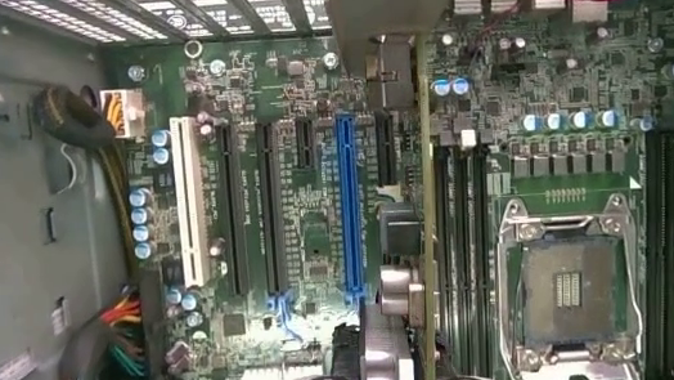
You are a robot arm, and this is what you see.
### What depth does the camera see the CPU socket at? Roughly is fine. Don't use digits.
twenty-seven centimetres

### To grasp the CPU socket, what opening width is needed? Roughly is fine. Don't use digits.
seven centimetres

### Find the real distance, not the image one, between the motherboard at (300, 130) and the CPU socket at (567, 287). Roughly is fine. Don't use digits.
seventeen centimetres

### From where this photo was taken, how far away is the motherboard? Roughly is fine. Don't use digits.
twenty-six centimetres

